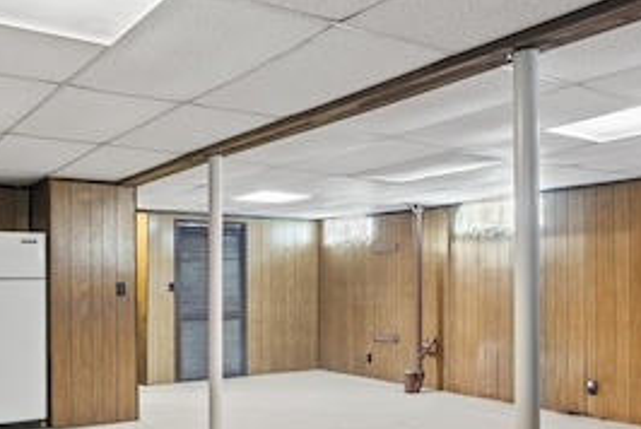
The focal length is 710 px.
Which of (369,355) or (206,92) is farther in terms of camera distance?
(369,355)

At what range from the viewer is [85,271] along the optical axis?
6.22 m

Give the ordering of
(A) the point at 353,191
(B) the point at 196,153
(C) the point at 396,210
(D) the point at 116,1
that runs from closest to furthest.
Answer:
(D) the point at 116,1, (B) the point at 196,153, (A) the point at 353,191, (C) the point at 396,210

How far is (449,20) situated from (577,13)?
0.45m

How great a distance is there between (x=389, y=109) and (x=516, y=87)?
4.07 ft

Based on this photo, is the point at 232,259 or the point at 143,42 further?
the point at 232,259

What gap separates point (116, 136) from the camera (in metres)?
4.58

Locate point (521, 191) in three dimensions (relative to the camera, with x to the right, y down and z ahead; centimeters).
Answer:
(79, -8, 291)

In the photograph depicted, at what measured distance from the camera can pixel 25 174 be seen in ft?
19.7

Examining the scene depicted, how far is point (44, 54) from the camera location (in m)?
3.05

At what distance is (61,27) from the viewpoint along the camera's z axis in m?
2.81

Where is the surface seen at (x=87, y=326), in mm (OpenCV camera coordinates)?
(-2108, 1018, 6176)

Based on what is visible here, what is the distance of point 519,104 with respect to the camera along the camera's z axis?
9.66ft

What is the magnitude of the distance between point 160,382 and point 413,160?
4.72 meters

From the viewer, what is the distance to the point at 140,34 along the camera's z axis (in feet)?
9.40

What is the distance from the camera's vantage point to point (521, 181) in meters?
2.90

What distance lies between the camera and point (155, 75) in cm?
337

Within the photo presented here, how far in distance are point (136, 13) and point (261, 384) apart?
21.6 ft

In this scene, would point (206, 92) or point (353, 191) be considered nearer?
point (206, 92)

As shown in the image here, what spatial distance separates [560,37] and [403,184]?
417 cm

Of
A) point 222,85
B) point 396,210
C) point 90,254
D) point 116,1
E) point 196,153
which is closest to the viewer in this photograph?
point 116,1

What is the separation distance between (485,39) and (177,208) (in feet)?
20.8

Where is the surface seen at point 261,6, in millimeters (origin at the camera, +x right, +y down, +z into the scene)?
(-221, -732, 2621)
